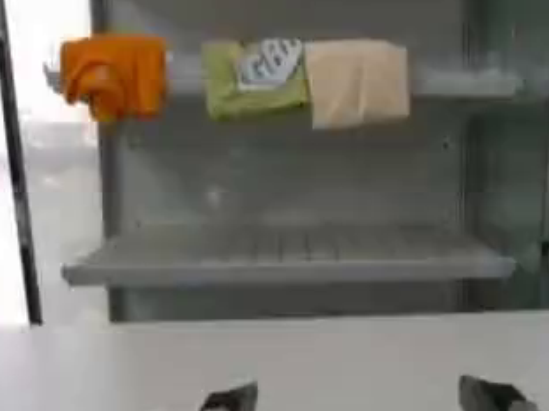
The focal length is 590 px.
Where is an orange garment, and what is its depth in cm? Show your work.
Location: (113, 66)
Opposite edges: (62, 78), (165, 78)
Size in pixels = 165 − 62 = 103 px
True size ≈ 18.4 cm
Depth = focal length × true size ÷ size in pixels = 590 × 18.4 ÷ 103 = 105.4 cm
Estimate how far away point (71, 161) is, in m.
1.570
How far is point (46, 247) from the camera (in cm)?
117.3
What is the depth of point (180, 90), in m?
1.096
